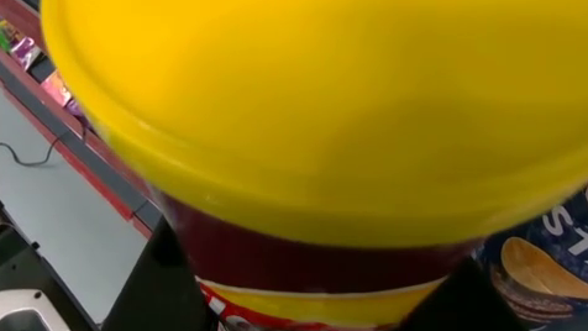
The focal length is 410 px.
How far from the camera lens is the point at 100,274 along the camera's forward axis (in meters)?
1.163

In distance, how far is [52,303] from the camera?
416 millimetres

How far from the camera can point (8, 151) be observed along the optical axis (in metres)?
1.370

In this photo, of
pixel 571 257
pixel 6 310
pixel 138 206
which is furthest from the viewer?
pixel 138 206

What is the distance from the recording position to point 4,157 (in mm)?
1358

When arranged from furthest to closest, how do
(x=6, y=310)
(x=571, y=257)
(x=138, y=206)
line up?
(x=138, y=206) → (x=6, y=310) → (x=571, y=257)

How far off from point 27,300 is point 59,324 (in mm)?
47

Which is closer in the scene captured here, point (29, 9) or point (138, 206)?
point (29, 9)

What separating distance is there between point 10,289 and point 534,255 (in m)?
0.486

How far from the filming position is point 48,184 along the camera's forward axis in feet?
4.277

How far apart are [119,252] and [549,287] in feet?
3.969

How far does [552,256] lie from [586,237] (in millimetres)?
22

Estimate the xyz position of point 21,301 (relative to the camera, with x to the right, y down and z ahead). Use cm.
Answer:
(-29.2, 14.6, 41.2)

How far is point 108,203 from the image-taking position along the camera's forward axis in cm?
126.2

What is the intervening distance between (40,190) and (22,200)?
0.062 meters

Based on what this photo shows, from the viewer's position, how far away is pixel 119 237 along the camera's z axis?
1.211 meters

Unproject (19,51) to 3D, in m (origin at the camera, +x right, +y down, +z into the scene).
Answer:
(-0.704, -0.293, 0.975)

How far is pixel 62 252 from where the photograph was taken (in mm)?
1197

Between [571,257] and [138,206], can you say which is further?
[138,206]

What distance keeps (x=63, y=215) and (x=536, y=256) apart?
1.370 metres

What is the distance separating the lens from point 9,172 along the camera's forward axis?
133.0 cm

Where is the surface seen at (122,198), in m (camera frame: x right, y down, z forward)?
(-0.520, 0.100, 1.192)
